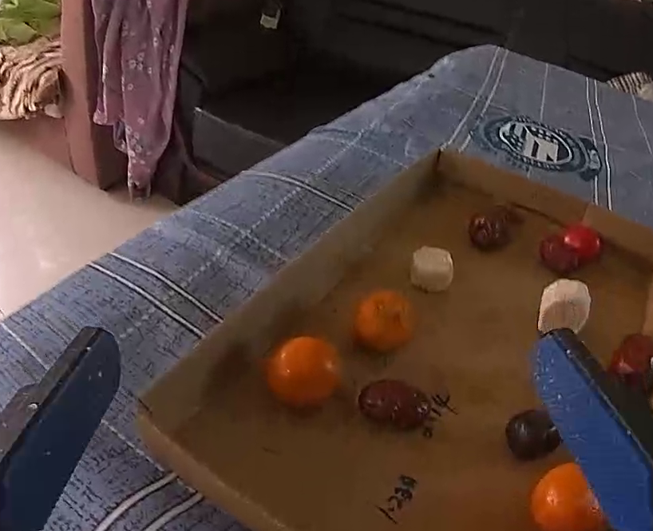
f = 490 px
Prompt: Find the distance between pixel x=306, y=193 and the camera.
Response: 14.0 in

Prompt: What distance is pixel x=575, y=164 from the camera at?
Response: 18.0 in

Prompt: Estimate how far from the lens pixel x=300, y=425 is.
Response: 8.5 in

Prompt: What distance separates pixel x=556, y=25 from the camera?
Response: 46.8 in

